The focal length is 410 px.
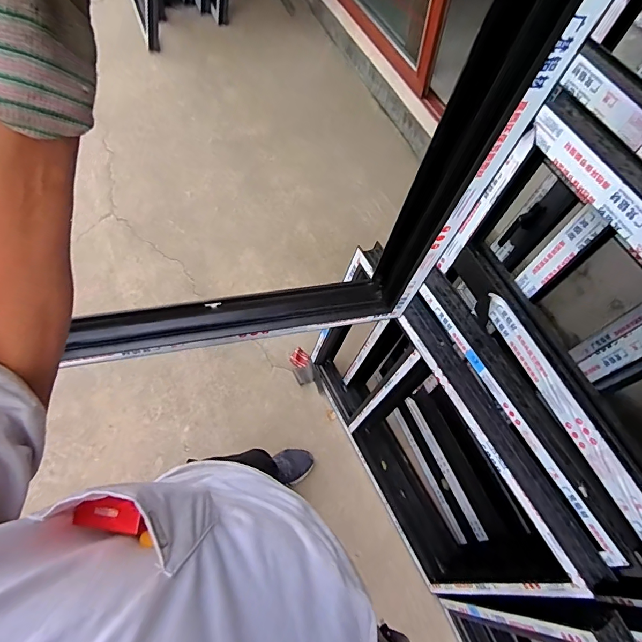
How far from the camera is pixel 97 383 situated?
155.5cm

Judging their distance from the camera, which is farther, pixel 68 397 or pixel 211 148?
pixel 211 148

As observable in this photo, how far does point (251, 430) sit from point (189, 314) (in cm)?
90.2

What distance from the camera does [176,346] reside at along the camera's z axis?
71.4cm

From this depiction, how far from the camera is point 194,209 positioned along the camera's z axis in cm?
199.5

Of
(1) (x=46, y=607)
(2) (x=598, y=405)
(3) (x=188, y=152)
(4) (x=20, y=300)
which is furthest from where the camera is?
(3) (x=188, y=152)

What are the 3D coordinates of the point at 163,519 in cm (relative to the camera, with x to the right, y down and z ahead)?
(-11.0, 13.9, 28.4)

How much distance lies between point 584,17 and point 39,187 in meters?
0.409

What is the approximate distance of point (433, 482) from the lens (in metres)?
1.370

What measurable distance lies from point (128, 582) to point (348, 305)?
1.908 ft

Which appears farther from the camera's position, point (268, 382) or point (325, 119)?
point (325, 119)

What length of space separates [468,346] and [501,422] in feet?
0.573

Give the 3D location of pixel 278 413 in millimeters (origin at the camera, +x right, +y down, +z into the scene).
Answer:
(-160, 351, 1539)

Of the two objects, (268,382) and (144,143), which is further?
(144,143)

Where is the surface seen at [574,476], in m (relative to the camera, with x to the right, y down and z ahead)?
(0.492, 0.302, 0.788)

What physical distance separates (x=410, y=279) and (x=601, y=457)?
483 mm

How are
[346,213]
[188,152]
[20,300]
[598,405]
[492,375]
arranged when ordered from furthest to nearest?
[188,152]
[346,213]
[492,375]
[598,405]
[20,300]

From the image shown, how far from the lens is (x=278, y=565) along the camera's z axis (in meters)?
0.343

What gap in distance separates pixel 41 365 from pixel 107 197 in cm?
198.4

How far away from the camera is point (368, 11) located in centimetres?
226.8

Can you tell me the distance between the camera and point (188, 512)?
12.33 inches

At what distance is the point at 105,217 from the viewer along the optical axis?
1936mm

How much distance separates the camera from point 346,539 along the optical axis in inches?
53.19
